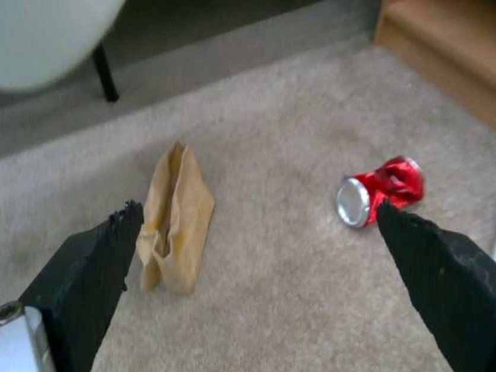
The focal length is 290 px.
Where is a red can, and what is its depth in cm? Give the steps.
Pixel: (380, 190)
Edges: (336, 209), (423, 175)
Apparent span = √((423 - 336)² + (209 - 175)²) = 93 px
Actual span ≈ 12.4 cm
Distance = focal length · actual span / apparent span = 290 · 12.4 / 93 = 38.7 cm
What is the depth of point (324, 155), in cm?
49.0
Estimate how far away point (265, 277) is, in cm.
37.8
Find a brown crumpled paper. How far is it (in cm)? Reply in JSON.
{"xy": [175, 222], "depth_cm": 37.2}
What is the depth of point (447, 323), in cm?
8.6
